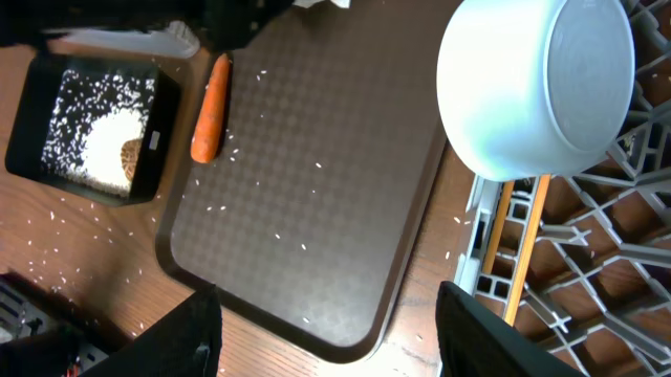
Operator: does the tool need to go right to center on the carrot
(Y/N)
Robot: N
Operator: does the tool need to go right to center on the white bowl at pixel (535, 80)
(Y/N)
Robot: Y
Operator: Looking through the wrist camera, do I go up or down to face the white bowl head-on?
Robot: Up
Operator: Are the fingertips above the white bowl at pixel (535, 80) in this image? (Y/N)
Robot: N
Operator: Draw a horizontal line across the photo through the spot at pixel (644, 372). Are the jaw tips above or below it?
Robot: Above
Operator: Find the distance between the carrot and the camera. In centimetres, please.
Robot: Approximately 39.7 centimeters
